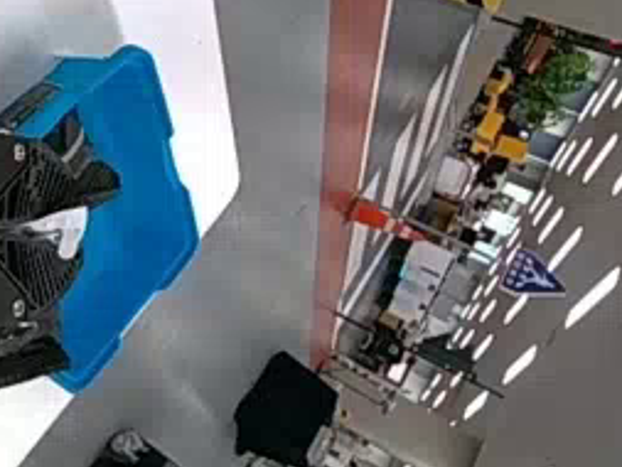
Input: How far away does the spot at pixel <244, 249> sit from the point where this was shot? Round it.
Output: 328 cm
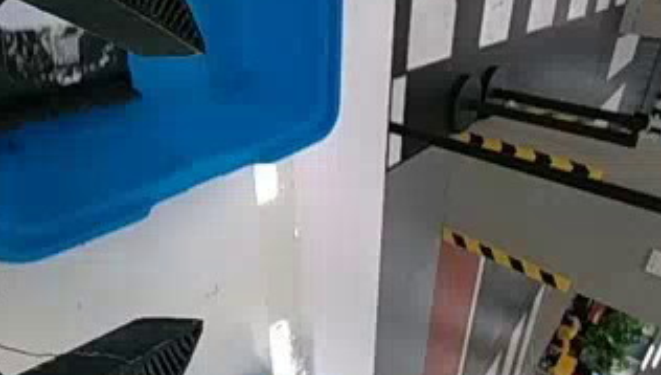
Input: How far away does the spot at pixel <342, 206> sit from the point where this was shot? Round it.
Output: 53 cm
